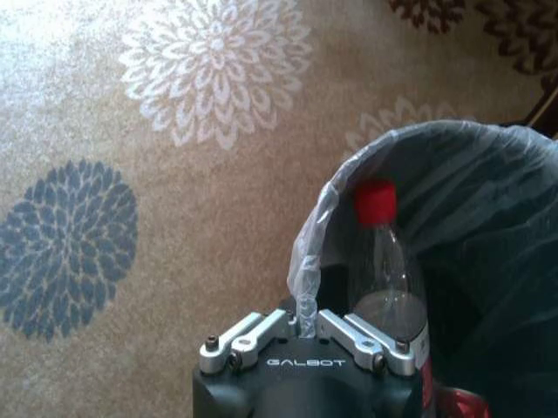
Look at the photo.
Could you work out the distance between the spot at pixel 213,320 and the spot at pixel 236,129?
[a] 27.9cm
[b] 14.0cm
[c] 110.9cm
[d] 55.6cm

[a]

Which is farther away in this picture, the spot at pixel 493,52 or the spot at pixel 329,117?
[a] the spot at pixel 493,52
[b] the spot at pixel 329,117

[a]

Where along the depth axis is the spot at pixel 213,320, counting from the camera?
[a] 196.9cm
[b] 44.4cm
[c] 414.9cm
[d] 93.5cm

[b]

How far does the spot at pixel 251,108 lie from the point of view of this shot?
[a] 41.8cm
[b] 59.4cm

[b]

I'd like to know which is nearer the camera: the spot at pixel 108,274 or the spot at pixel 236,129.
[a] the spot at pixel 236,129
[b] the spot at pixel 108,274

[b]

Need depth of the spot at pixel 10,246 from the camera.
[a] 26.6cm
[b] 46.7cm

[b]

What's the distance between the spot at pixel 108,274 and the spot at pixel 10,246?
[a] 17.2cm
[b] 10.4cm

[a]

